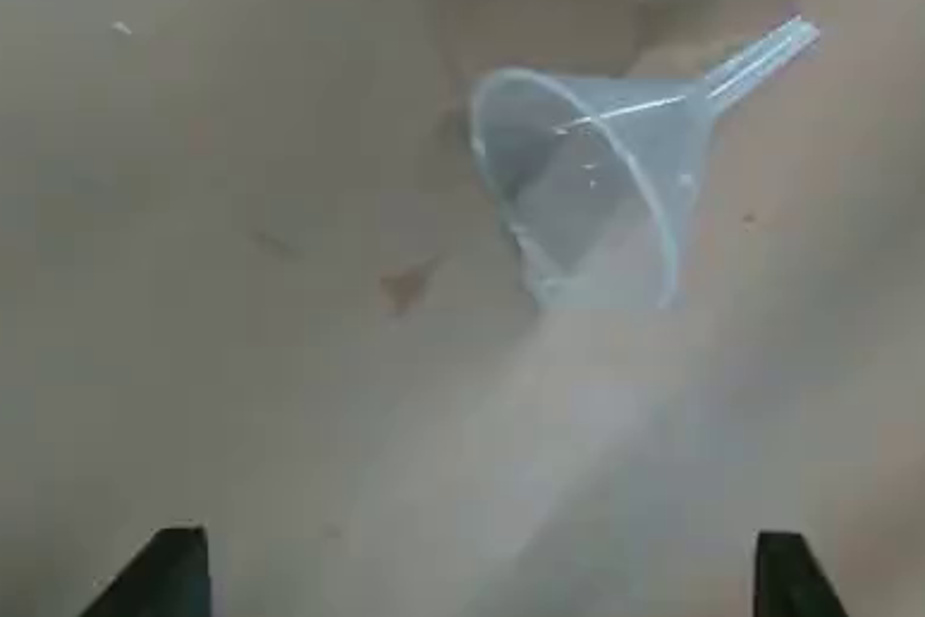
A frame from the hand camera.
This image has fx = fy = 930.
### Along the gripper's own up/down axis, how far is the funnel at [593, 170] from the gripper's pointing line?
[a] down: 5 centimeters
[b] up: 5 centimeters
b

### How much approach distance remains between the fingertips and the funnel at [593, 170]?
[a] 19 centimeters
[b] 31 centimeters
a

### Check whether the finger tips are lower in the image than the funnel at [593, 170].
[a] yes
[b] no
a

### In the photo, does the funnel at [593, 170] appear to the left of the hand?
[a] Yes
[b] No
b

